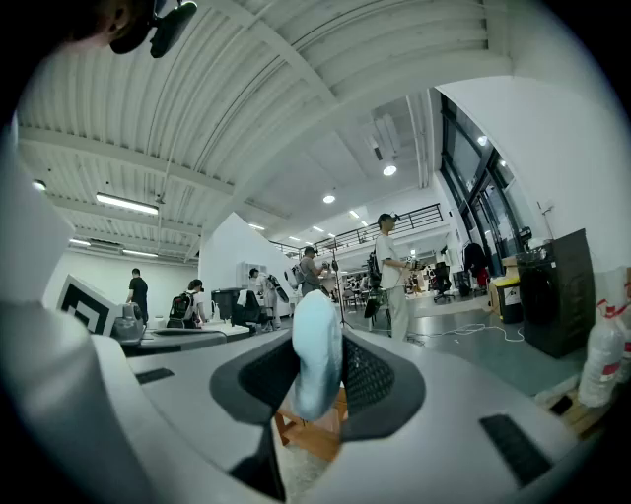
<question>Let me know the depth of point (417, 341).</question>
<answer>160.2 cm.</answer>
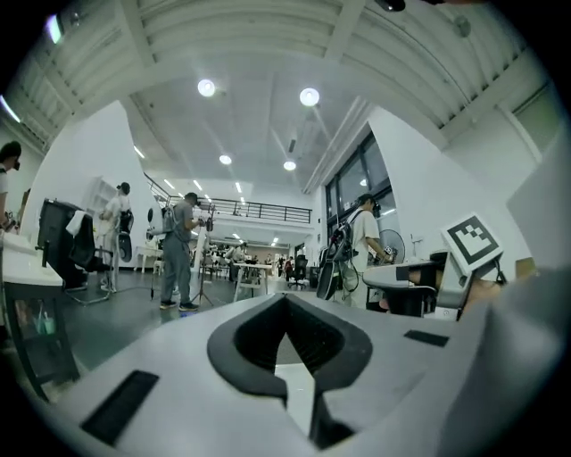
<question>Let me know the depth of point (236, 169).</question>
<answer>623.9 cm.</answer>
